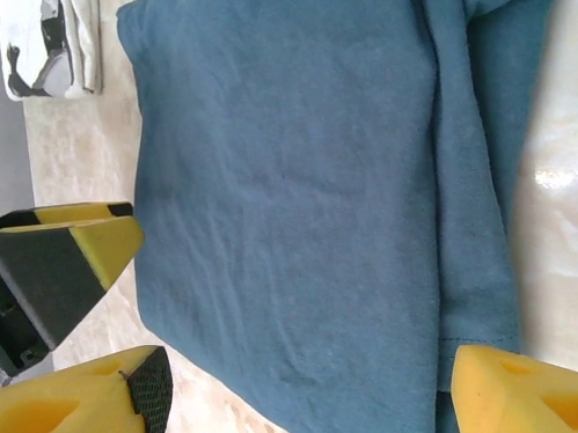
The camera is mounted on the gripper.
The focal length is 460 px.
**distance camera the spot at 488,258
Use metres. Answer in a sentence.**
Seen from the camera, the spot at 488,258 lies at a depth of 0.141 m.

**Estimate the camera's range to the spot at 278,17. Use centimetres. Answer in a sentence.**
Along the camera's viewing axis, the spot at 278,17 is 16.7 cm out.

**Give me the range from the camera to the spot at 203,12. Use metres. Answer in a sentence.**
The spot at 203,12 appears at a camera distance of 0.195 m.

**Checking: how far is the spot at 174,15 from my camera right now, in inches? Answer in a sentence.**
The camera is separated from the spot at 174,15 by 8.7 in.

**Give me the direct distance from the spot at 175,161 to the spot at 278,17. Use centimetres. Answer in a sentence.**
The Euclidean distance from the spot at 175,161 to the spot at 278,17 measures 11.8 cm.

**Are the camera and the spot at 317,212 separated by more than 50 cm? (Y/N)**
N.

